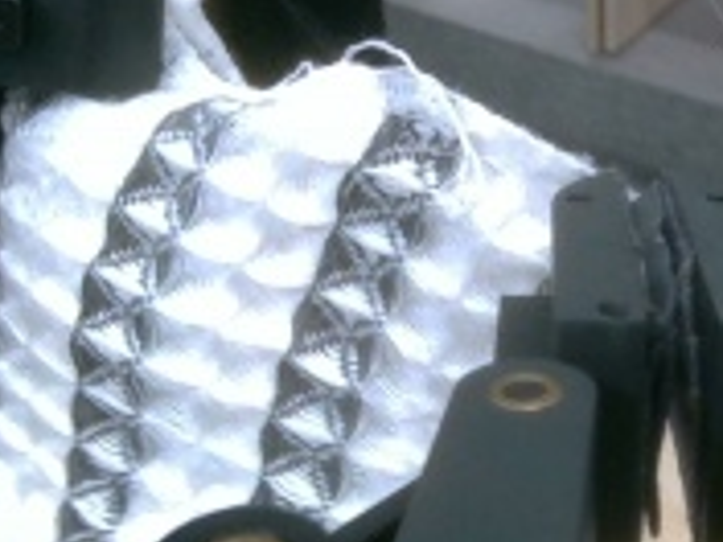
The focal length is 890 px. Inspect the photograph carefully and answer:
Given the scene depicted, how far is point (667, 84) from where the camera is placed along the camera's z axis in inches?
65.24

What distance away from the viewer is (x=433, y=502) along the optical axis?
6.3cm

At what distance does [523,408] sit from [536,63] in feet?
5.89

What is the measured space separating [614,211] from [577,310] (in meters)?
0.02

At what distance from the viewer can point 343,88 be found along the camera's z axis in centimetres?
13.1

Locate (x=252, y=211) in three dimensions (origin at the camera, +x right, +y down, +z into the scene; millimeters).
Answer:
(-14, -9, 130)

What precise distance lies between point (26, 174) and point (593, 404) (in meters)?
0.10

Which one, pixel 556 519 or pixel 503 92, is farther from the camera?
pixel 503 92

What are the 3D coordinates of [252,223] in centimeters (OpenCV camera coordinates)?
(-1.4, -0.7, 13.1)

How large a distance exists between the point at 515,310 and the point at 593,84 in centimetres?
170.9

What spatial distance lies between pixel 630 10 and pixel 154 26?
176.1 cm

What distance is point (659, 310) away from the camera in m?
0.09

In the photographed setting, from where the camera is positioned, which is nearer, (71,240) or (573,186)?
(573,186)

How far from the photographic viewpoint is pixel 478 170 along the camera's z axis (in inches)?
4.62

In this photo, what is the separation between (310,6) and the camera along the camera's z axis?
1569mm

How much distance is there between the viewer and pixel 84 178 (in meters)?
0.13

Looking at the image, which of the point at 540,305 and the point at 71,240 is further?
the point at 71,240

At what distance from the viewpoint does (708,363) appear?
80 millimetres

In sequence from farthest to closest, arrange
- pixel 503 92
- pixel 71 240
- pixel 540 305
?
pixel 503 92 → pixel 71 240 → pixel 540 305

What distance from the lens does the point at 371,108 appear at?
12.8cm

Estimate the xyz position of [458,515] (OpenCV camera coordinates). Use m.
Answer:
(0.007, 0.016, 0.062)

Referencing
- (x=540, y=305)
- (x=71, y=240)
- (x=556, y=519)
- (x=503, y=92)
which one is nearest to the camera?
(x=556, y=519)
